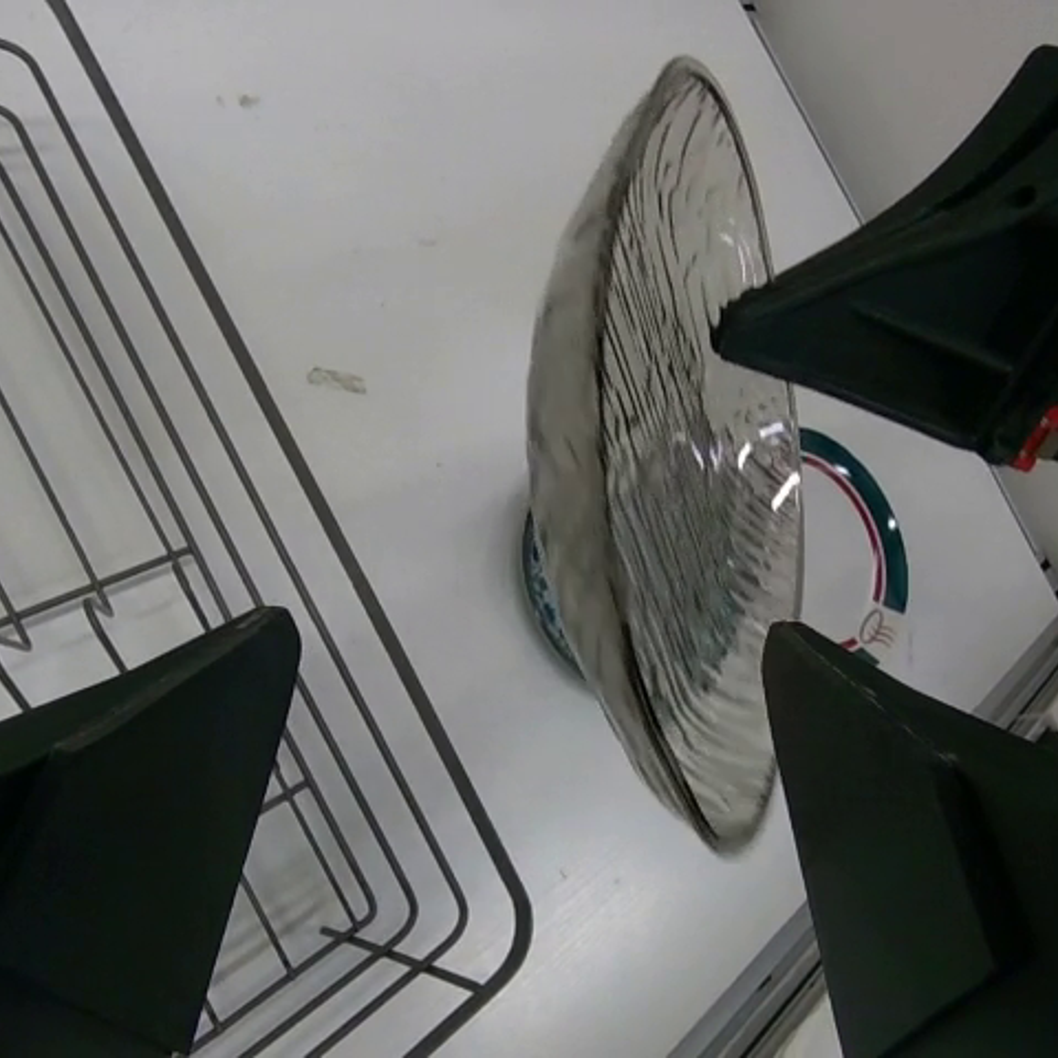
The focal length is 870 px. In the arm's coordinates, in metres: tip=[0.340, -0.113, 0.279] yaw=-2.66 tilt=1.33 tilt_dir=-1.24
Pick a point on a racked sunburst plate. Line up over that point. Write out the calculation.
Racked sunburst plate: pixel (671, 419)
Going straight down, the gripper lands at: (210, 790)
Error right in the image ~ 0.037 m
Error up in the image ~ 0.055 m
Image right, in the arm's axes = (cos(yaw), sin(yaw)) = (cos(-2.66), sin(-2.66)) = (-0.886, -0.463)
Image up, in the arm's axes = (-sin(yaw), cos(yaw)) = (0.463, -0.886)
Move = error right * image right + error up * image up = 0.037 * (-0.886, -0.463) + 0.055 * (0.463, -0.886) = (-0.007, -0.066) m
New position = tip + move = (0.340, -0.113) + (-0.007, -0.066) = (0.333, -0.179) m
Distance to move = sqrt((-0.007)**2 + (-0.066)**2) = 0.066 m
Already lined up (within 0.02 m)? 0.066 >= 0.02, so no
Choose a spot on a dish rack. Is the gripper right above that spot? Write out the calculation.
Dish rack: pixel (67, 512)
Going straight down, the gripper lands at: (210, 790)
Error right in the image ~ -0.076 m
Error up in the image ~ 0.106 m
Image right, in the arm's axes = (cos(yaw), sin(yaw)) = (cos(-2.66), sin(-2.66)) = (-0.886, -0.463)
Image up, in the arm's axes = (-sin(yaw), cos(yaw)) = (0.463, -0.886)
Move = error right * image right + error up * image up = -0.076 * (-0.886, -0.463) + 0.106 * (0.463, -0.886) = (0.116, -0.059) m
New position = tip + move = (0.340, -0.113) + (0.116, -0.059) = (0.456, -0.172) m
Distance to move = sqrt(0.116**2 + (-0.059)**2) = 0.130 m
Lined up (within 0.02 m)? 0.130 >= 0.02, so no
